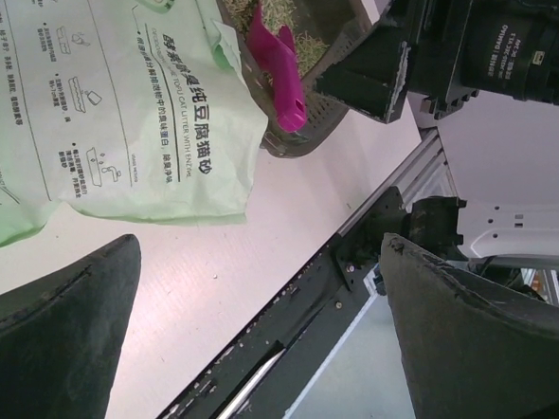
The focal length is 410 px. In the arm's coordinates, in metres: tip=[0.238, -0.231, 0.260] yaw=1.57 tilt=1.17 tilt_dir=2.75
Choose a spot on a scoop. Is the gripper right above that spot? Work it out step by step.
Scoop: pixel (271, 48)
Where the gripper would land: (60, 246)
Error right in the picture ≈ 0.174 m
Error up in the picture ≈ 0.206 m
Picture right, in the arm's axes = (cos(yaw), sin(yaw)) = (cos(1.57), sin(1.57)) = (0.001, 1.000)
Picture up, in the arm's axes = (-sin(yaw), cos(yaw)) = (-1.000, 0.001)
Move = error right × picture right + error up × picture up = 0.174 × (0.001, 1.000) + 0.206 × (-1.000, 0.001) = (-0.206, 0.174) m
Target = tip + move = (0.238, -0.231) + (-0.206, 0.174) = (0.032, -0.057) m
Distance to move = √((-0.206)² + 0.174²) = 0.270 m
Lined up (within 0.02 m)? 0.270 ≥ 0.02, so no
